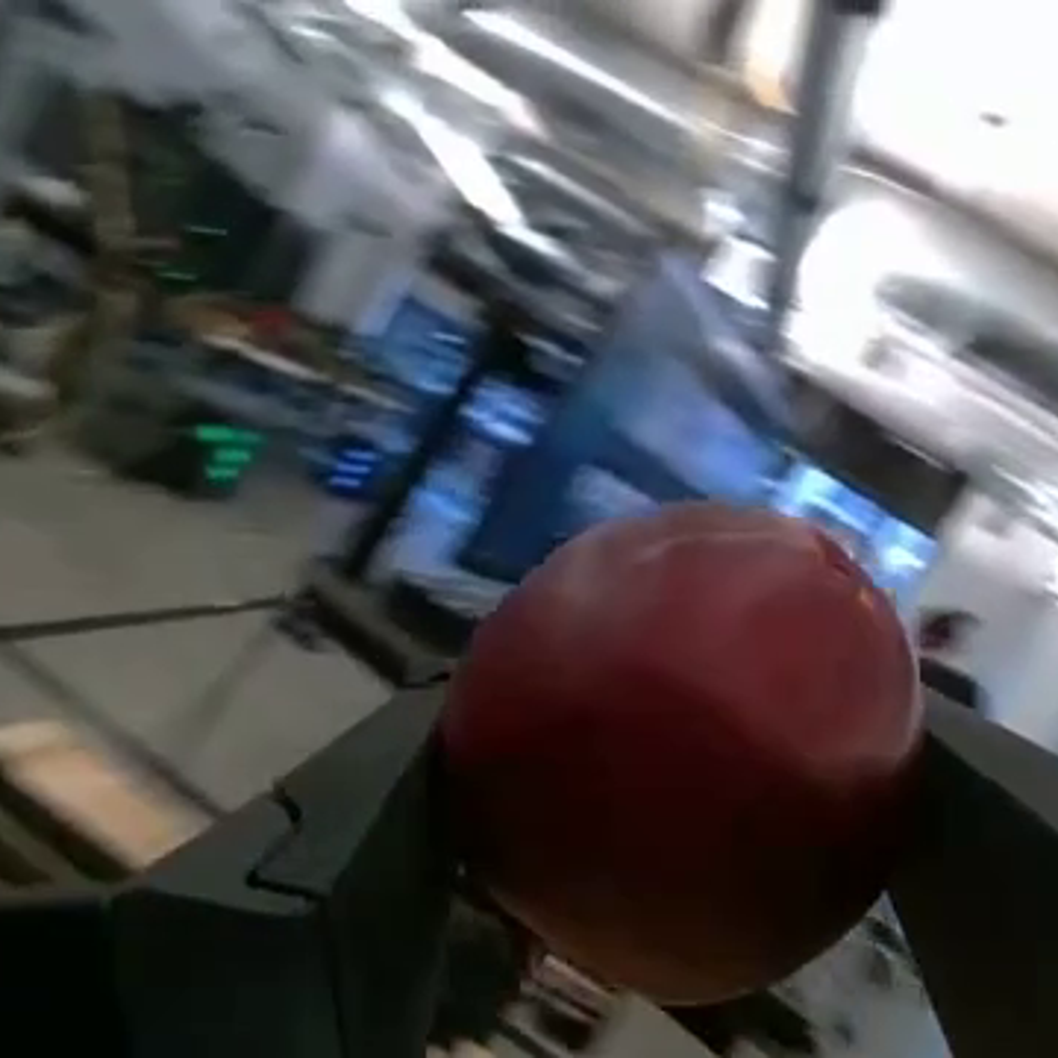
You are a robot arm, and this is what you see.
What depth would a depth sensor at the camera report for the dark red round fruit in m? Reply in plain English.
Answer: I'd estimate 0.080 metres.
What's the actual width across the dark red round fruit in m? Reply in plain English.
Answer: I'd put it at 0.045 metres.
